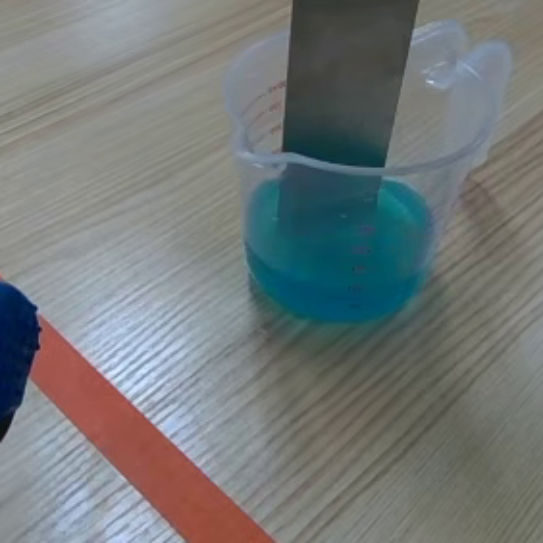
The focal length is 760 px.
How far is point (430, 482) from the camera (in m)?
0.253
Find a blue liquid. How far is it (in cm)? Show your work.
Position in the image: (351, 260)
Opposite edges: (247, 250), (428, 250)
Size in pixels = 428 − 247 = 181 px
True size ≈ 6.9 cm
Distance = focal length × true size / size in pixels = 760 × 6.9 / 181 = 29.0 cm
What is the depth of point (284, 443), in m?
0.261
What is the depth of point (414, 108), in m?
0.305
